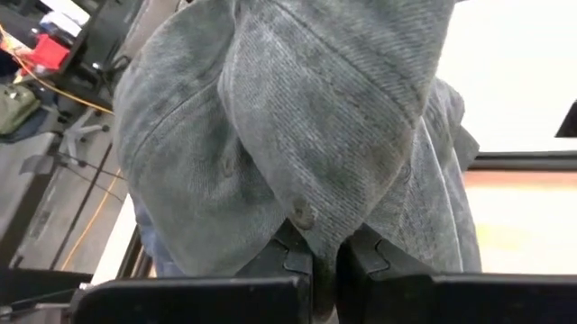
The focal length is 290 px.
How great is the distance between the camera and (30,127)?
2420 mm

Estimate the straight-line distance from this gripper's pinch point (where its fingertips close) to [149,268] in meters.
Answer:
0.607

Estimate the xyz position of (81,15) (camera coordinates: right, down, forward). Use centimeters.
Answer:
(-135.5, -93.5, 184.1)

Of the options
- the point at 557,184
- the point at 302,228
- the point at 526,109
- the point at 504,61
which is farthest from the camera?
the point at 504,61

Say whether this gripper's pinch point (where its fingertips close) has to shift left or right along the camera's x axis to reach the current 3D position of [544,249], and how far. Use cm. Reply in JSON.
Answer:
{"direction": "right", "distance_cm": 25.8}

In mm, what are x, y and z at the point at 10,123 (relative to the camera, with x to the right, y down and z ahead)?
(-2256, -307, 2299)

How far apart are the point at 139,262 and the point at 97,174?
7.837 feet

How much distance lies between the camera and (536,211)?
1.076 feet

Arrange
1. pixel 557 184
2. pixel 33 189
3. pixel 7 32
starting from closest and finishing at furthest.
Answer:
pixel 557 184 → pixel 33 189 → pixel 7 32

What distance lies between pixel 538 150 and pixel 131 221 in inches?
29.94

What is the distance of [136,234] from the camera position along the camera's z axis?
2.085 ft

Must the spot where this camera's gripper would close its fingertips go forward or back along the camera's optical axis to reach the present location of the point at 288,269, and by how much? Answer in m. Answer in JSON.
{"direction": "back", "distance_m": 0.050}

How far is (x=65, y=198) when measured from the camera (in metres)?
2.650

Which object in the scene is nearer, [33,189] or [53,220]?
[33,189]

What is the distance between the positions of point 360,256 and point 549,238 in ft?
1.201

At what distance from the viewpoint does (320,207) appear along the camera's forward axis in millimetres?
75

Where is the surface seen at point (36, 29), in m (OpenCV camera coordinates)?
(-1.559, -0.805, 1.750)

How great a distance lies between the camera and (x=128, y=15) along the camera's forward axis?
2742 millimetres

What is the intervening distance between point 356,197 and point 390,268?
0.069 ft

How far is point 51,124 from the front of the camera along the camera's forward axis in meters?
2.500

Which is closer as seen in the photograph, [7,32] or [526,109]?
[526,109]

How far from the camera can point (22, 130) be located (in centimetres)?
239.8

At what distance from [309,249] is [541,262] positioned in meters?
0.364

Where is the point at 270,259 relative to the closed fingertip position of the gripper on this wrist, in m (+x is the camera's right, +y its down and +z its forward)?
(-0.016, 0.003, -0.045)

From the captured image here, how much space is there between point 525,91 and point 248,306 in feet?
1.739

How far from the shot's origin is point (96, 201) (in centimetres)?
237.0

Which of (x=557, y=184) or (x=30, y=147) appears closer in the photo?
(x=557, y=184)
